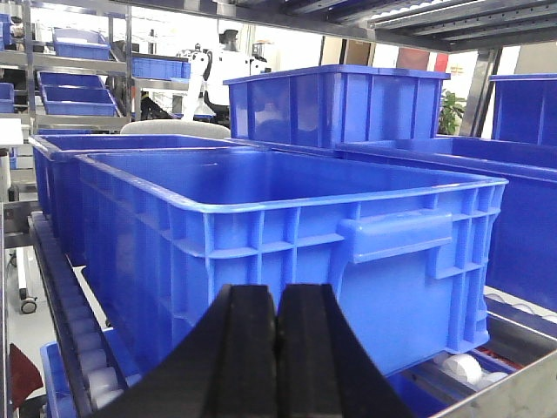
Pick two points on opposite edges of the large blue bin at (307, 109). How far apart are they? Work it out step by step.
Physical span ≈ 49.9 cm
Edge pixels: (230, 118), (440, 94)
Apparent span = √((440 − 230)² + (118 − 94)²) = 211 px
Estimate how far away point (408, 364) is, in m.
0.39
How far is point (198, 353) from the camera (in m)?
0.09
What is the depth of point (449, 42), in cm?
146.6
